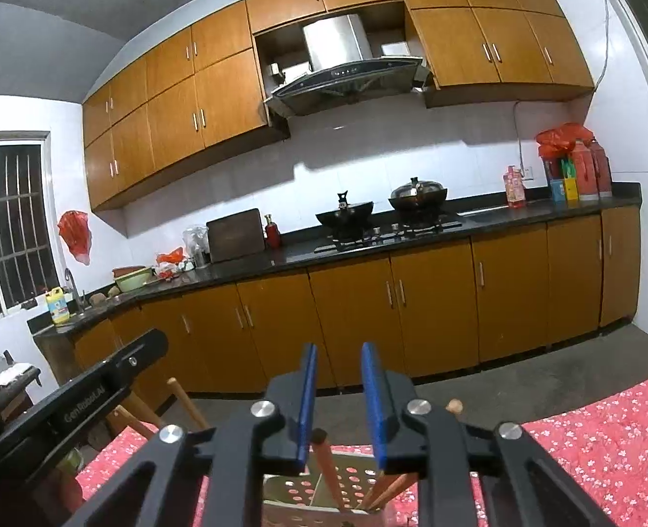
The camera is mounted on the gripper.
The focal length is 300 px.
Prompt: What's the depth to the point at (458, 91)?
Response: 1.34 m.

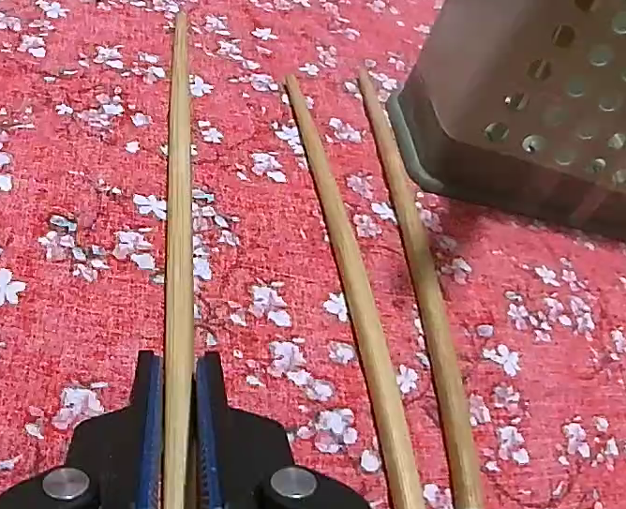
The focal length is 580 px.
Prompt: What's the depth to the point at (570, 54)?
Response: 0.17 m.

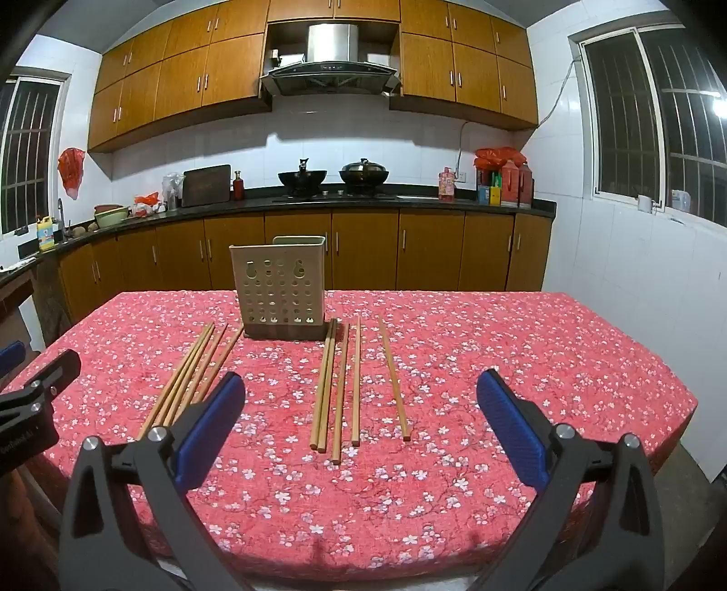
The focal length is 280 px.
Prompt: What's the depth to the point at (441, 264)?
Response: 1.66 m.

